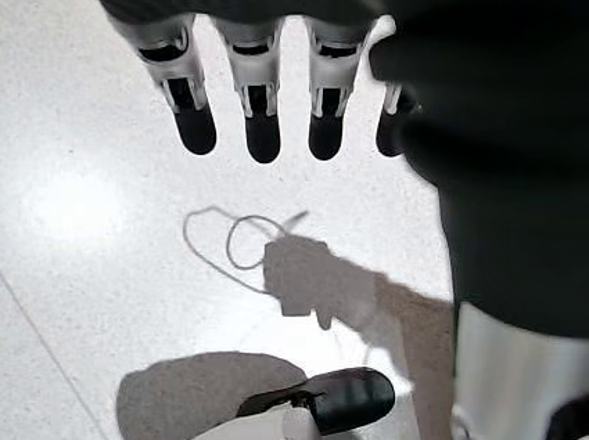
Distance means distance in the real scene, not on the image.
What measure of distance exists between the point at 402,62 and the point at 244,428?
0.332m

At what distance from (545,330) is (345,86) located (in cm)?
12.1

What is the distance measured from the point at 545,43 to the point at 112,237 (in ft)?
1.873

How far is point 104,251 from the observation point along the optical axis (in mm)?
554

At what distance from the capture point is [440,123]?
73 millimetres

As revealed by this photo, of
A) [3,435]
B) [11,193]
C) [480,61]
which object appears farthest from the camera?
[11,193]

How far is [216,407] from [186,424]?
0.137ft

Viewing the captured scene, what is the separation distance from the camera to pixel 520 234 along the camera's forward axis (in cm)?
7.5

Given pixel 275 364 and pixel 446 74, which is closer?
pixel 446 74

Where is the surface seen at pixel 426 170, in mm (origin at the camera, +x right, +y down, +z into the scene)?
(23, -8, 80)

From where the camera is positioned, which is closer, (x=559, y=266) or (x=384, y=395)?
(x=559, y=266)

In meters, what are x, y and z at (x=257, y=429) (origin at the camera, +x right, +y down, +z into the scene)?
(-0.029, 0.162, 0.318)

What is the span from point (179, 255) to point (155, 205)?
76 millimetres

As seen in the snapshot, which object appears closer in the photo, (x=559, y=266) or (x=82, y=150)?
(x=559, y=266)

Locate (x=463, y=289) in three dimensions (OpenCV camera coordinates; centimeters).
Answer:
(3.6, 1.5, 9.3)

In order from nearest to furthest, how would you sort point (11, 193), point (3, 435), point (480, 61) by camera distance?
point (480, 61), point (3, 435), point (11, 193)

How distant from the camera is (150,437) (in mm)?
493

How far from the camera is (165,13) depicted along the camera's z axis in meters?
0.091

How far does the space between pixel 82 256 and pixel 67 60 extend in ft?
0.934

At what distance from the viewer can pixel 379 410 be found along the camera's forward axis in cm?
50.5

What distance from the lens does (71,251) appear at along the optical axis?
1.810 ft

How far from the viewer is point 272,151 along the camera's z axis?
20.4 cm

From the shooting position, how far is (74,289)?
1.763 feet
